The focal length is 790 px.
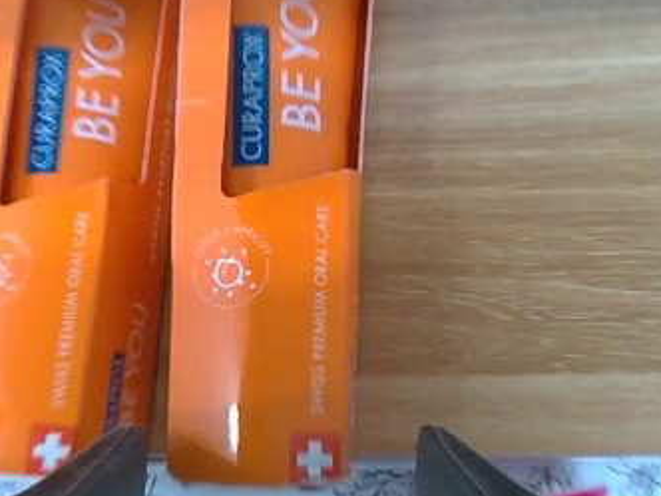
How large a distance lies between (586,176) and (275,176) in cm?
7.6

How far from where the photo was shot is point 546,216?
18.8cm

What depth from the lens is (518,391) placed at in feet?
0.581

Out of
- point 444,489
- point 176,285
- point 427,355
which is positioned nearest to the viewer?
point 444,489

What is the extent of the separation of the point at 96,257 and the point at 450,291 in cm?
8.1

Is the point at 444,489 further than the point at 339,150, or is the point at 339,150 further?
the point at 339,150

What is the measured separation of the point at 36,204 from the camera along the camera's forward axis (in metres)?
0.163

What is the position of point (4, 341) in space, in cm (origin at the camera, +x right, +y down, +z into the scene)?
(-6.7, 1.9, 15.5)

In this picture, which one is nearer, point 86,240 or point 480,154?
point 86,240

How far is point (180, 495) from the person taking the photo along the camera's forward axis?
0.191 metres

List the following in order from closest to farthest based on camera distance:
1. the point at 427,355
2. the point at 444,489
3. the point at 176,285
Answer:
the point at 444,489
the point at 176,285
the point at 427,355

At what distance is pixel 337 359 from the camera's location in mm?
150

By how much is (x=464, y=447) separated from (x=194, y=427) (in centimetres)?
5.2

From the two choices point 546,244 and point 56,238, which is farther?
point 546,244

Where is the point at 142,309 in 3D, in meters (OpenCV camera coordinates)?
(-0.043, 0.014, 0.175)

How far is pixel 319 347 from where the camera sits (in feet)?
0.491

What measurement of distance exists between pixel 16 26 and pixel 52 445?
3.72 inches

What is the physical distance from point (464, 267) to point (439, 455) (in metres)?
0.067

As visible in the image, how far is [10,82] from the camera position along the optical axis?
0.574 ft

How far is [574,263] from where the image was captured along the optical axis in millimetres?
184

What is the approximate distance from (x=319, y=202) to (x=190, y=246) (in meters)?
0.027

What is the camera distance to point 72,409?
0.494 ft

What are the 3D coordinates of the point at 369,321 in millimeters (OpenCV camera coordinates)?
(9, 18, 185)
